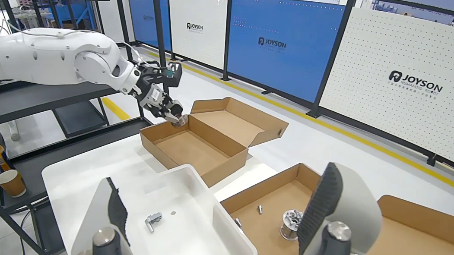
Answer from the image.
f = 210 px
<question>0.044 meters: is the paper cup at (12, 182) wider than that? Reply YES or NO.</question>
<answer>YES</answer>
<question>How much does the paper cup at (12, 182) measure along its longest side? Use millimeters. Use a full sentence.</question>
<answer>The object referred to as the paper cup at (12, 182) is roughly 109 millimeters long.</answer>
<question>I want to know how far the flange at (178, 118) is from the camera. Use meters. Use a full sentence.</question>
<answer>From the lens, the flange at (178, 118) is about 0.636 meters away.</answer>
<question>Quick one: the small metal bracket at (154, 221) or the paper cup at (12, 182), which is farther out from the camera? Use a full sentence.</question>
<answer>Comparing the paper cup at (12, 182) with the small metal bracket at (154, 221), the object at greater depth is the paper cup.</answer>
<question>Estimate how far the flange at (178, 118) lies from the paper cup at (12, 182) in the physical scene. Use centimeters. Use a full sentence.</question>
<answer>Going straight from the paper cup at (12, 182) to the flange at (178, 118) covers 67.0 centimeters.</answer>
